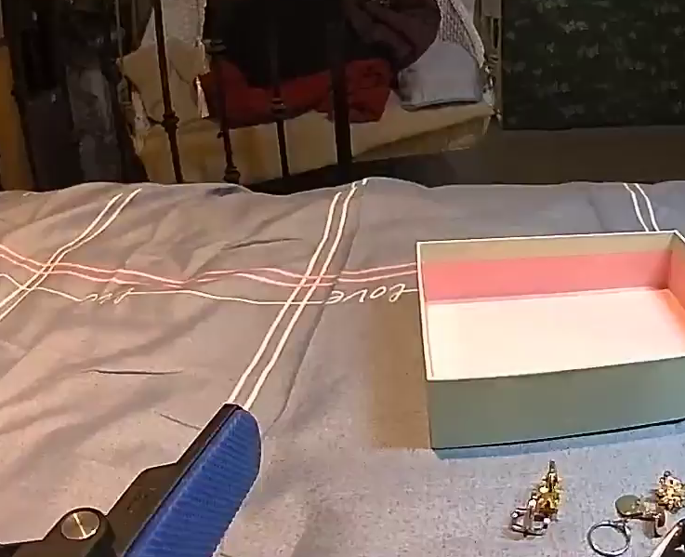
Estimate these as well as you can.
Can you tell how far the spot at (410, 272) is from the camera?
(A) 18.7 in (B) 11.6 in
(A)
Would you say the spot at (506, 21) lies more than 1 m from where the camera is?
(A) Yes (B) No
(A)
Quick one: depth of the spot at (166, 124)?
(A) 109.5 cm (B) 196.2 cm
(A)
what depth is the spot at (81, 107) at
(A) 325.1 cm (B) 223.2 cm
(B)
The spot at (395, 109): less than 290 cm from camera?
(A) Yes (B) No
(A)
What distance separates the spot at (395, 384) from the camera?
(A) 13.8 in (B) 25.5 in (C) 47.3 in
(A)
